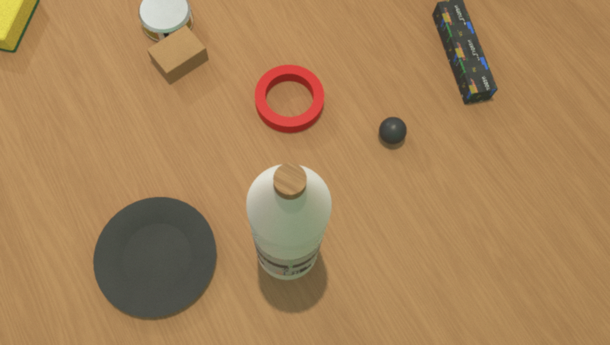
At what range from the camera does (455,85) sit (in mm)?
858

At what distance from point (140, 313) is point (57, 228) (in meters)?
0.181

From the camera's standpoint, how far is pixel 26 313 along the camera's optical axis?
0.709 metres

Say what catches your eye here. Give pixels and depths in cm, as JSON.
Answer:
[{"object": "bottle", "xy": [288, 218], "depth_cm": 49.4}, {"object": "ball", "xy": [393, 130], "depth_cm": 78.0}, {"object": "box", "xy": [464, 52], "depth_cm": 83.7}]

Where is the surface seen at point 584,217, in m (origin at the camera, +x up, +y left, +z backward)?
(-0.068, -0.423, -0.788)

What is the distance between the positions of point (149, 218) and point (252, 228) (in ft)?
0.897

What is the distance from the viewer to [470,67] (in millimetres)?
827

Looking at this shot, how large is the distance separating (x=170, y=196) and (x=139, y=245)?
8.4 centimetres

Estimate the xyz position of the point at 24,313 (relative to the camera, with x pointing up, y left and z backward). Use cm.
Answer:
(-19.2, 38.2, -71.0)

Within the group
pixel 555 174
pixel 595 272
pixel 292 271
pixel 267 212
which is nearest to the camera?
pixel 267 212

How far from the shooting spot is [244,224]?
0.764 meters

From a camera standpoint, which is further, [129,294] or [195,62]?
[195,62]

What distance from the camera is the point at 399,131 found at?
30.76 inches

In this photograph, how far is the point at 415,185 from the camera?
2.609ft

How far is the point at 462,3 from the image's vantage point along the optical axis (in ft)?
2.853

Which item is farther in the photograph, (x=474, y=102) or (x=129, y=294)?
(x=474, y=102)

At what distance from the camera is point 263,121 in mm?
817

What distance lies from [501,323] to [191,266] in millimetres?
442
